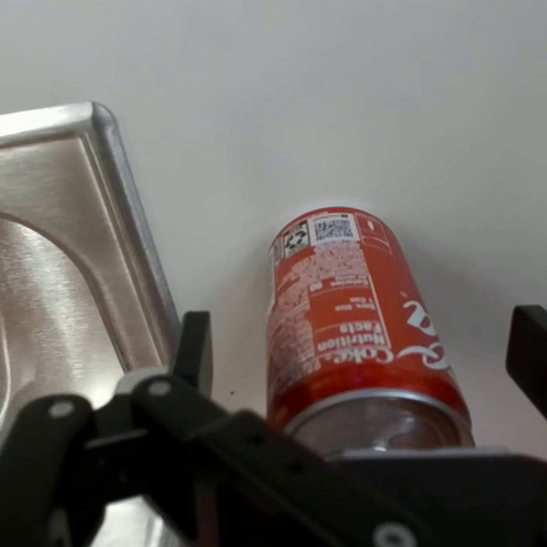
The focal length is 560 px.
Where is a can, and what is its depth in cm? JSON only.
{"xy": [363, 392], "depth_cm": 13.3}
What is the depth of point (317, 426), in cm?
13.6
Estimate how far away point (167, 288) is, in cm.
24.0
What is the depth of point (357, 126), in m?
0.205
